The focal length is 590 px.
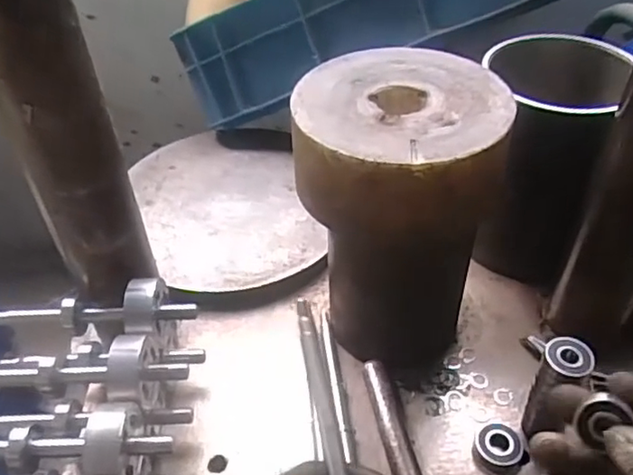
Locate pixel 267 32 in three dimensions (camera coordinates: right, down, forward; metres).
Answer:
(-0.053, -0.224, 0.647)

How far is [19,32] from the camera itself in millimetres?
312

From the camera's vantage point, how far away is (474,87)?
404 mm

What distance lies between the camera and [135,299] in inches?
16.81

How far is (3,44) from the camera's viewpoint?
1.035ft

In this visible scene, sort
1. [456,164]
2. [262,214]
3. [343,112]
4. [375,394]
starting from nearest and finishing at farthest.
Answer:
1. [456,164]
2. [343,112]
3. [375,394]
4. [262,214]

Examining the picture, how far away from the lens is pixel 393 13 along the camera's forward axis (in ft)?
2.060

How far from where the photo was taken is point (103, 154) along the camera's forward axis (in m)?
0.393

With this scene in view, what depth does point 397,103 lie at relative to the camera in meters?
0.417

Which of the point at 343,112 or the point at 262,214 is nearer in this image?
the point at 343,112

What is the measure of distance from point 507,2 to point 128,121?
679mm

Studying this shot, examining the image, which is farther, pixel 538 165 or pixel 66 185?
pixel 538 165

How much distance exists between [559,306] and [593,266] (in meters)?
0.058

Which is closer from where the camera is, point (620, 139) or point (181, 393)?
point (620, 139)

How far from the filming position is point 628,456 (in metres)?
0.295

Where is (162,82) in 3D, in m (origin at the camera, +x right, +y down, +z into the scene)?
(-0.255, -0.256, 0.981)

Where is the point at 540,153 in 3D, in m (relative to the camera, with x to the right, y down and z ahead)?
(0.186, -0.070, 0.492)

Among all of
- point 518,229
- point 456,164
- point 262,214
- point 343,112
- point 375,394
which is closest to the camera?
point 456,164

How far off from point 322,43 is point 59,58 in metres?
0.369

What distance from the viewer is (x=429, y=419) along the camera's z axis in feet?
1.523

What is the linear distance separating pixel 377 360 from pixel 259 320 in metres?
0.123

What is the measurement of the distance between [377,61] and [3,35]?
0.243 meters

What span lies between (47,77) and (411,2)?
41.1 cm
